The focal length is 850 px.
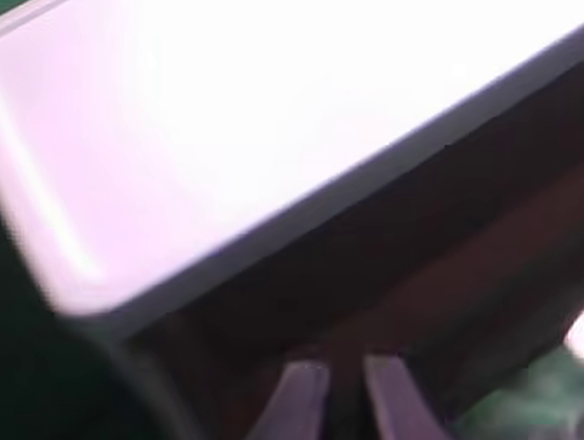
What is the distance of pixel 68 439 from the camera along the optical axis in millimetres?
637

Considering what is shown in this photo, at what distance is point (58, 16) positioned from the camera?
42.7cm

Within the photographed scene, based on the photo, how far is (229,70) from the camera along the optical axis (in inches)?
13.78

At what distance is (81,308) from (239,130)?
88 mm

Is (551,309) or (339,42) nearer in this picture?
(339,42)

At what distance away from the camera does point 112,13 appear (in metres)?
0.414

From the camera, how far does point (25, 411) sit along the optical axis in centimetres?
60.6

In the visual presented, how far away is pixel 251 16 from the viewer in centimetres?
37.4

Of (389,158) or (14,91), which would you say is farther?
(14,91)

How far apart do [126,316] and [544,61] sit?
170 millimetres

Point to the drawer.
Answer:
(525, 229)

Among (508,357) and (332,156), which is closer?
(332,156)

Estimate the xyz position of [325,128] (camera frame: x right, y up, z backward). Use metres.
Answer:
(0.012, 0.033, -0.307)

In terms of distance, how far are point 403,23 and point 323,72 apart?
3.8 centimetres

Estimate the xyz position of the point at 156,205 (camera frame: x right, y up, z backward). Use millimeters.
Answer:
(-48, 5, -307)

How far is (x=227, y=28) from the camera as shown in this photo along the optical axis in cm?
37.2

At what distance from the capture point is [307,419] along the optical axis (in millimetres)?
97

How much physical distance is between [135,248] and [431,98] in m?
0.115
